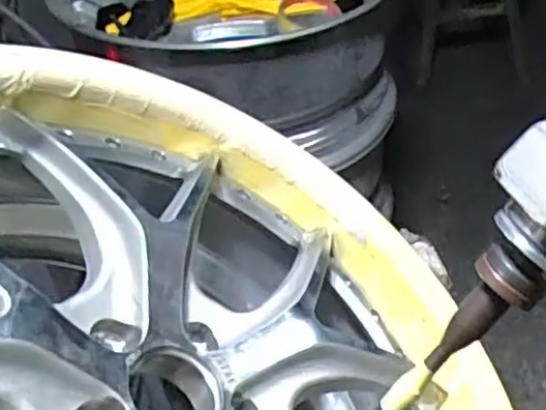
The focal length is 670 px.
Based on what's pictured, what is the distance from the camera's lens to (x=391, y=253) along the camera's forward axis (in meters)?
0.580

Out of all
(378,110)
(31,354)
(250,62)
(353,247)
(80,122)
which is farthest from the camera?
(378,110)

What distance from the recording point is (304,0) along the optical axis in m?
0.884

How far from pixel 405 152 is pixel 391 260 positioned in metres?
1.090

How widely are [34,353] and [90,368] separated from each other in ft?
0.114

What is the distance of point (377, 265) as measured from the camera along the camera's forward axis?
580 millimetres

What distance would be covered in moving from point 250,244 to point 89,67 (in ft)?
0.708

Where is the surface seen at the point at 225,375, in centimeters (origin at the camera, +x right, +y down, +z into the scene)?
(-2.9, 10.8, 43.7)

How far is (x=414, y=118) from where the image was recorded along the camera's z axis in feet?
5.341

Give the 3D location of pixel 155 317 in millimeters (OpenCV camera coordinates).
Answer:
(-74, 71, 439)

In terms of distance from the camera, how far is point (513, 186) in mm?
251

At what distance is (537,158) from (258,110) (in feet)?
2.090

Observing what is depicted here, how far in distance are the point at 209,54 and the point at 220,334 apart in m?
0.418

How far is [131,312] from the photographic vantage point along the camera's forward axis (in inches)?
17.16

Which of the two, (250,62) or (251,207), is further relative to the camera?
(250,62)

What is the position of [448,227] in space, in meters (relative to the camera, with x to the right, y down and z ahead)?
(0.449, 0.057, 1.691)

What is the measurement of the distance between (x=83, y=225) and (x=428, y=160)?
51.83 inches

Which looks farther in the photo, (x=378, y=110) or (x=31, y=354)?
(x=378, y=110)

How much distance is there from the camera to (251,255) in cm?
63.5

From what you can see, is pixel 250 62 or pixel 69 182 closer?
pixel 69 182

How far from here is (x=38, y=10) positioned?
0.807m

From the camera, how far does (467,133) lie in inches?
66.89

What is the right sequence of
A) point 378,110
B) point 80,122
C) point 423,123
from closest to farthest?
1. point 80,122
2. point 378,110
3. point 423,123
